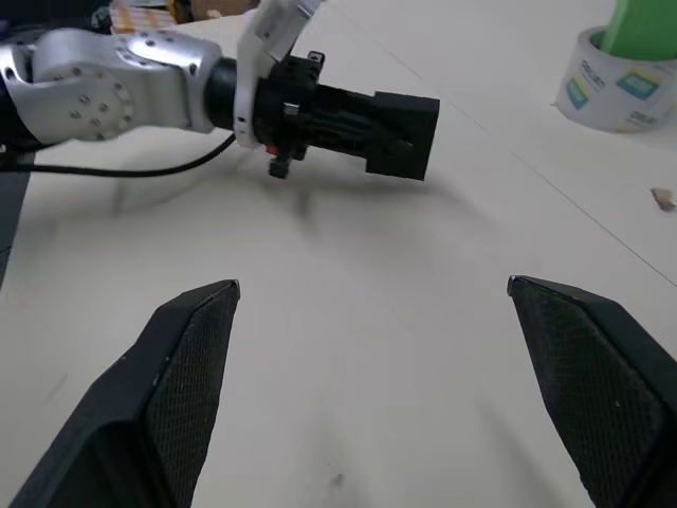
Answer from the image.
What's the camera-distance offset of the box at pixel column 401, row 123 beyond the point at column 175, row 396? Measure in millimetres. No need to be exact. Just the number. 204
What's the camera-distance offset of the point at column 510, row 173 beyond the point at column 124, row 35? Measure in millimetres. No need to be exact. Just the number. 71
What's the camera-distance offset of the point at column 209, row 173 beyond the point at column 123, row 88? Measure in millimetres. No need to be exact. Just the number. 79
